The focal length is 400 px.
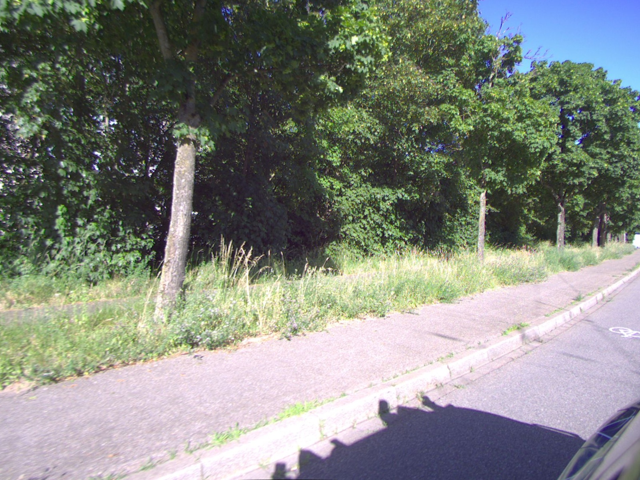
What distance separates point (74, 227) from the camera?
8.13 metres

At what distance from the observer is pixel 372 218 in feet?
50.4

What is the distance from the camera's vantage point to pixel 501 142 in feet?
42.3

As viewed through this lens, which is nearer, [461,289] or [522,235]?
[461,289]

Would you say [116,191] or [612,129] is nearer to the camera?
[116,191]

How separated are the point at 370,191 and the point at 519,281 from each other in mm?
6156

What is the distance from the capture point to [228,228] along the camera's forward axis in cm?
1113

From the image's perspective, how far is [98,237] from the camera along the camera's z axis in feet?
27.3

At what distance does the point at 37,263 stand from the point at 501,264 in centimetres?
1168

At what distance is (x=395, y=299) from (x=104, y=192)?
6.35 metres

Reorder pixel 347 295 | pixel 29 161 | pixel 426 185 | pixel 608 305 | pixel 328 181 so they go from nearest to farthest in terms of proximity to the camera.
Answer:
pixel 347 295, pixel 29 161, pixel 608 305, pixel 328 181, pixel 426 185

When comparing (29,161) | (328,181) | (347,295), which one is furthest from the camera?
(328,181)

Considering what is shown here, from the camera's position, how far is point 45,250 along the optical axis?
7.75 metres

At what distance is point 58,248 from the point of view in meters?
7.94

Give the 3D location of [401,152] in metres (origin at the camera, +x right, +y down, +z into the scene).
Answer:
(3.19, -3.32, 15.89)

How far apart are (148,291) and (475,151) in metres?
11.1

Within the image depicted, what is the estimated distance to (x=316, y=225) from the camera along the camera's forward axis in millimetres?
14739

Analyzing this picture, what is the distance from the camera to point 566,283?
12.4 m

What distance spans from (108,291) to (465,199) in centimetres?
2112

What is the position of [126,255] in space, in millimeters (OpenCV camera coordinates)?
(-4188, 318, 8288)

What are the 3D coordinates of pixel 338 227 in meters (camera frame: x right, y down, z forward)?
(0.65, -0.45, 14.29)

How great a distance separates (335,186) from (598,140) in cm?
1582

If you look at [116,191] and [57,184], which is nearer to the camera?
[57,184]
